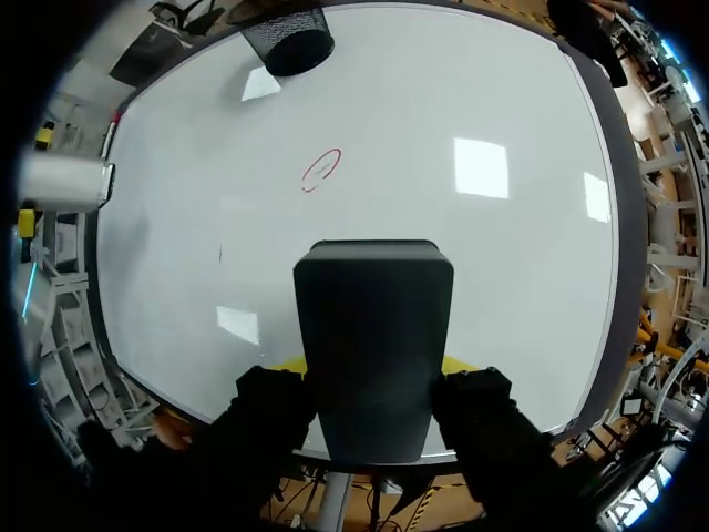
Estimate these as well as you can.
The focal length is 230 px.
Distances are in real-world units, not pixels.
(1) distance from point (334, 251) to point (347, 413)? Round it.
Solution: Approximately 7 cm.
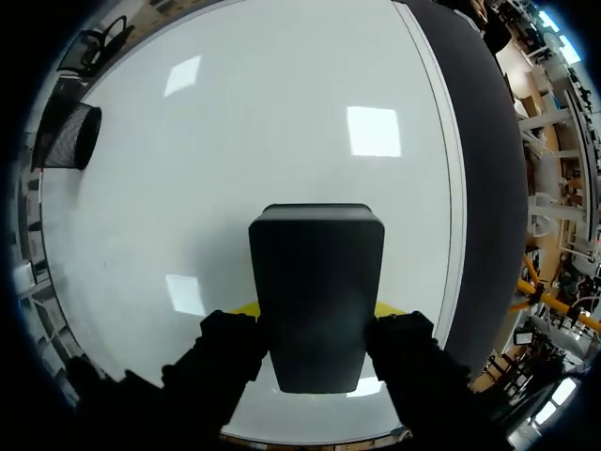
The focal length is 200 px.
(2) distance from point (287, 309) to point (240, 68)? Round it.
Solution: Approximately 15 cm.
